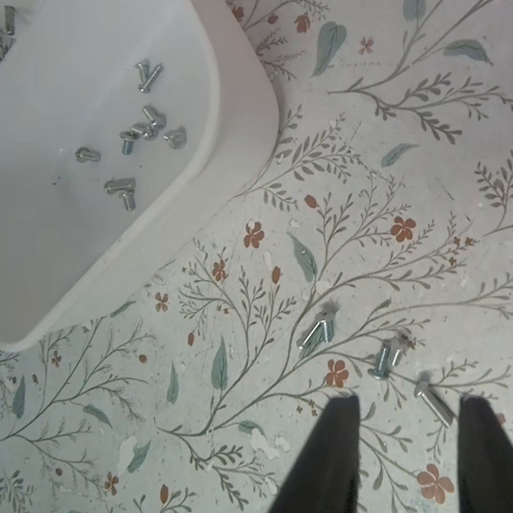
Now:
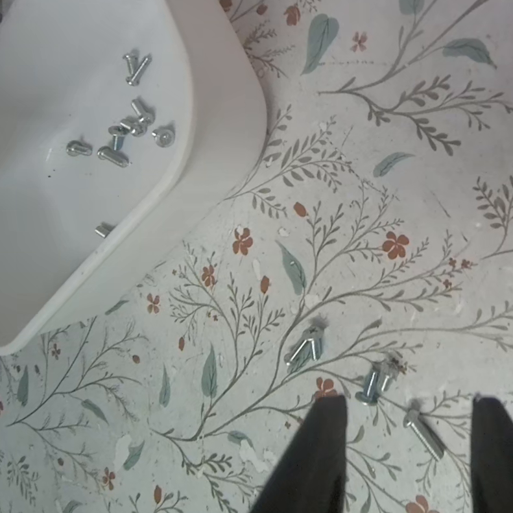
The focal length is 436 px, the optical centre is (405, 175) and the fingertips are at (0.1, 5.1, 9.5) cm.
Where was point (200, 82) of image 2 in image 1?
[225, 80]
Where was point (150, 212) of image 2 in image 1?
[171, 203]
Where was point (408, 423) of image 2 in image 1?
[418, 394]
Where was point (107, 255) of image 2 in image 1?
[127, 245]
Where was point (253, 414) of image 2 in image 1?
[265, 402]
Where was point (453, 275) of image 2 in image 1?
[457, 253]
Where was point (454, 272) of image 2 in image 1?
[459, 250]
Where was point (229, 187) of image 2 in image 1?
[241, 184]
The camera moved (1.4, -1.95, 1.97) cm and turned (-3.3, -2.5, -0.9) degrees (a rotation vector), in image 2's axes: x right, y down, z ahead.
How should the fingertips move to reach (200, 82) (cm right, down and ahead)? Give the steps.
In image 1: (225, 80)
Lens distortion: small
With the camera's turn undone = (225, 80) rotated by (3.3, 2.5, 0.9) degrees = (246, 52)
Shift in x = 246 − 200 = 46 px
Pixels from centre = 246 − 405 = -159 px
Depth = (focal length × move right − pixels from centre × move ahead) ÷ shift = (436 × 1.4 − (-159) × 1.97) ÷ 46 = (610.4 − (-313.23)) ÷ 46 = 923.63 ÷ 46 = 20.1 cm
Right of the camera ≈ -9.5 cm
Down from the camera ≈ -4.0 cm
Offset = (right, down, depth) − fingertips = (-9.5, -4.0, 20.1) − (0.1, 5.1, 9.5) = (-9.6, -9.1, 10.6) cm
If I closed now, would that point be between the fingertips? no
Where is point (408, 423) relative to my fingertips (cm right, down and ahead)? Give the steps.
In image 1: (418, 394)
Lens distortion: small
With the camera's turn undone = (418, 394) rotated by (3.3, 2.5, 0.9) degrees = (433, 364)
Shift in y = 364 − 423 = -59 px
Pixels from centre = 364 − 175 = 189 px
Depth = (focal length × move down − pixels from centre × move ahead) ÷ shift = (436 × (-1.95) − 189 × 1.97) ÷ (-59) = (-850.2 − 372.33) ÷ (-59) = -1222.53 ÷ (-59) = 20.7 cm
Right of the camera ≈ 0.1 cm
Down from the camera ≈ 11.0 cm
Offset = (right, down, depth) − fingertips = (0.1, 11.0, 20.7) − (0.1, 5.1, 9.5) = (0.0, 5.9, 11.2) cm
If I closed now, would that point be between the fingertips? no
